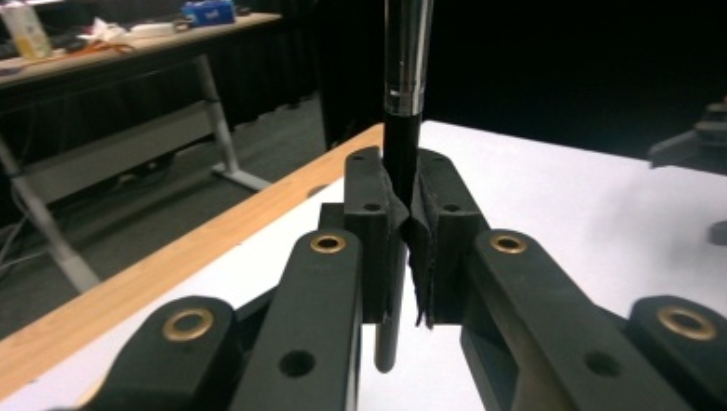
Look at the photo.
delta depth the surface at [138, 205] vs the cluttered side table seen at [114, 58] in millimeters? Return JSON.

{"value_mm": 874}

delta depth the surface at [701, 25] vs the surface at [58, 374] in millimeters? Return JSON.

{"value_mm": 289}

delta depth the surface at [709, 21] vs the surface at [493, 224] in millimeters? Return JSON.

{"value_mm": 164}

